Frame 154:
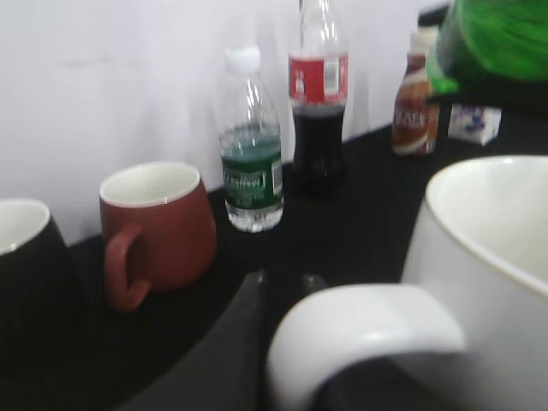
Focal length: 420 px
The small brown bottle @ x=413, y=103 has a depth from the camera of 49.1 centimetres.
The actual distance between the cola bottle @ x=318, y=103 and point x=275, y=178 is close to 8.9 centimetres.
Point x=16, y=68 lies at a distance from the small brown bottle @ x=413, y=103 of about 39.7 centimetres.
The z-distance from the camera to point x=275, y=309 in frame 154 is 30.5 centimetres.
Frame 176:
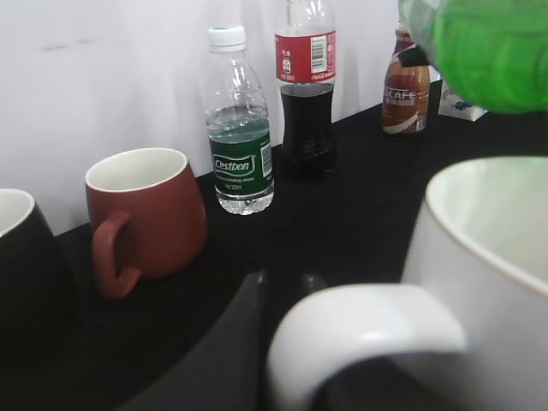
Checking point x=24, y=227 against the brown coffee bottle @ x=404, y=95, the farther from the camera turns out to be the brown coffee bottle @ x=404, y=95.
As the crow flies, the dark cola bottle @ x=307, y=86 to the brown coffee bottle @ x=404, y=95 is 14.7 centimetres.
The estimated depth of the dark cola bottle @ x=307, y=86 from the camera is 40.9 centimetres.
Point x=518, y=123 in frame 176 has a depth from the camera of 53.4 centimetres.
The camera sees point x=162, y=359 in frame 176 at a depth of 25.8 centimetres.
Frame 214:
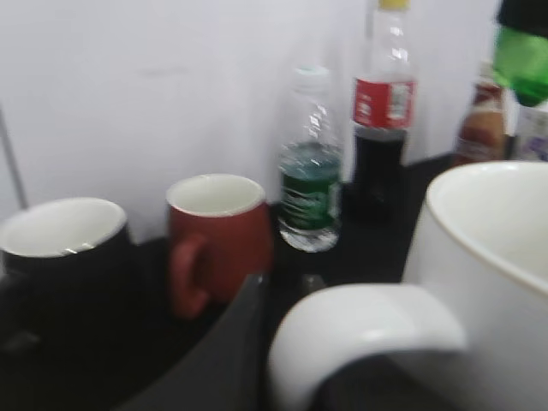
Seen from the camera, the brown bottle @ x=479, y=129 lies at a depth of 47.3 centimetres.
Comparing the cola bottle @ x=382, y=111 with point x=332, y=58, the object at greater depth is point x=332, y=58.
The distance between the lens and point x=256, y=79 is 44.2 centimetres.
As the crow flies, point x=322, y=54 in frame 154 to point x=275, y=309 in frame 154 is 23.9 centimetres.
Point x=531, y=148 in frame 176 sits 47.3 centimetres from the camera.
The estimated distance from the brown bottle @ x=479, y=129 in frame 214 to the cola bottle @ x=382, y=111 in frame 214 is 14.1 centimetres.
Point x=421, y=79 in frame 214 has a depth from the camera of 56.6 centimetres.
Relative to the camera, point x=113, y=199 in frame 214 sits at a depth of 39.8 centimetres.
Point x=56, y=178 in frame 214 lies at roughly 36.4 centimetres from the camera.
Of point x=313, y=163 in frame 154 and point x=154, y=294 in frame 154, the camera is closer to point x=154, y=294 in frame 154.
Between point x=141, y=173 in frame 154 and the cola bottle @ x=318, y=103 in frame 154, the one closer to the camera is point x=141, y=173 in frame 154.
